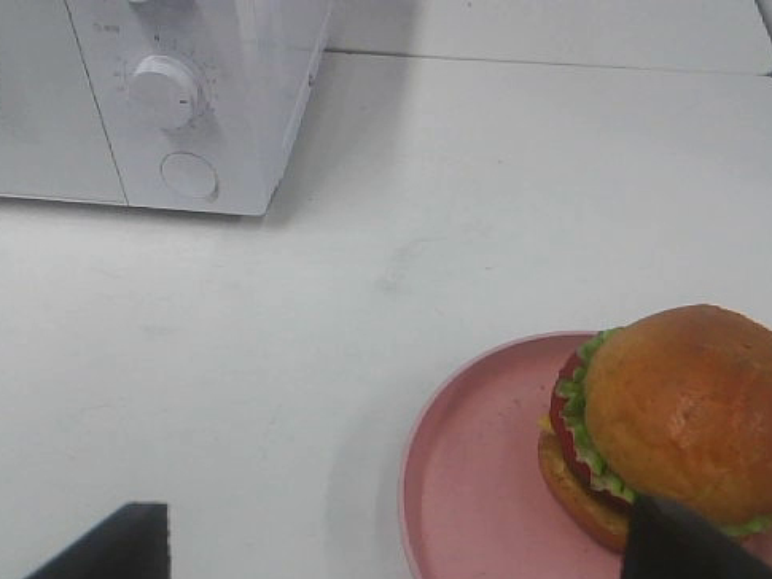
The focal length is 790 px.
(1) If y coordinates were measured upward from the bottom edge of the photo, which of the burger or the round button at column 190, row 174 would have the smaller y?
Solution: the burger
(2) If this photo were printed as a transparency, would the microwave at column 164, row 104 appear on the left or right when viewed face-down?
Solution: right
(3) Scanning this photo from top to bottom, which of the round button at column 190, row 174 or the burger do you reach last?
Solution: the burger
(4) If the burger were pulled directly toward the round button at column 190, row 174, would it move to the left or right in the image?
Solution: left
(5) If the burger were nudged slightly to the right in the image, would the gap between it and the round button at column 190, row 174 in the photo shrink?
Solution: no
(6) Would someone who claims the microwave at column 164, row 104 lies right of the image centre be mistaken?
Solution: yes
